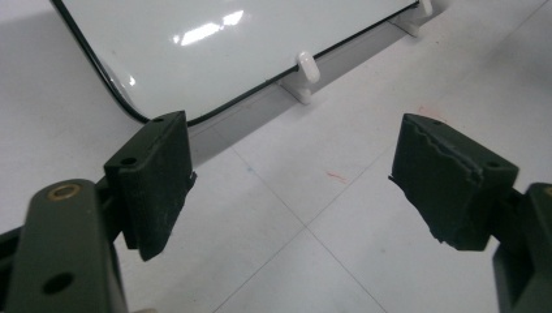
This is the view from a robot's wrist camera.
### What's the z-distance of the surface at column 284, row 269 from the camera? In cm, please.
15.2 cm

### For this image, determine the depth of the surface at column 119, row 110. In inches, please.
7.5 in

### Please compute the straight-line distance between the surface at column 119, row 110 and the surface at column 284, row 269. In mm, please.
149 mm

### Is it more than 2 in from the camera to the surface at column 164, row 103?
yes

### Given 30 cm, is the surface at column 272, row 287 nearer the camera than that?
yes

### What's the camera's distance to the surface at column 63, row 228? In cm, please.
5.8 cm

